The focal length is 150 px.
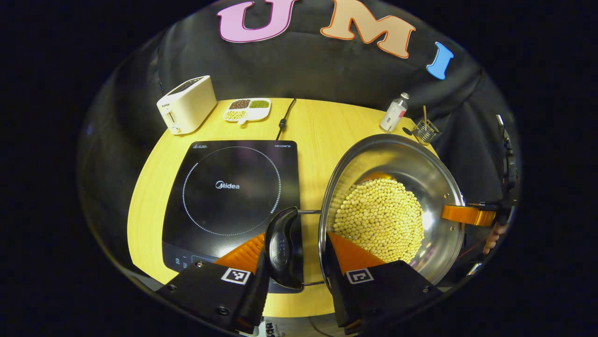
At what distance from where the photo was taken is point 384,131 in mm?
471

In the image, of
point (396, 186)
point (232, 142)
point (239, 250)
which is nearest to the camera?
point (239, 250)

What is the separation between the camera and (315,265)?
0.695ft

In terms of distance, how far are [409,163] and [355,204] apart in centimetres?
11.5

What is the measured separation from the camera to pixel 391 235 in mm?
168

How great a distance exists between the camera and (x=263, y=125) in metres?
0.42

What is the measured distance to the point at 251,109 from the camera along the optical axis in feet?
1.49

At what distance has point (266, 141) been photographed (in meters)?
0.33

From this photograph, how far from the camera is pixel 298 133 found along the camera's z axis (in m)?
0.42

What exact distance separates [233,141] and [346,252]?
32.2 centimetres

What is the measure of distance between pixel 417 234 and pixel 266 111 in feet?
1.76

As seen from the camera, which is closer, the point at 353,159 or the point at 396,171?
the point at 353,159

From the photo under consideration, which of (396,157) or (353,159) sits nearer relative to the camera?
(353,159)

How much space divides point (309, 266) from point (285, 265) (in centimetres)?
16.3

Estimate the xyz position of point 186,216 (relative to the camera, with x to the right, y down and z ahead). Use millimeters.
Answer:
(-202, 95, 201)

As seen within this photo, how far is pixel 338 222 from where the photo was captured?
17.9 cm

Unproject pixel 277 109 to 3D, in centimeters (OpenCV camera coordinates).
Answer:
(-7.3, -24.2, 48.2)

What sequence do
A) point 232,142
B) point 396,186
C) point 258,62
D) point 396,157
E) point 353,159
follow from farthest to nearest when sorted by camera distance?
point 258,62, point 232,142, point 396,186, point 396,157, point 353,159

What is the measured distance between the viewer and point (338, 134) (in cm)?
43.5

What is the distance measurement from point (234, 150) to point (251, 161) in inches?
2.04

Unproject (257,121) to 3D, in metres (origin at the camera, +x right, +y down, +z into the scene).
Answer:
(-0.129, -0.175, 0.436)

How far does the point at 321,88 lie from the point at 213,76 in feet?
1.42

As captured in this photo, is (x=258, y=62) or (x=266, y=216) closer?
(x=266, y=216)
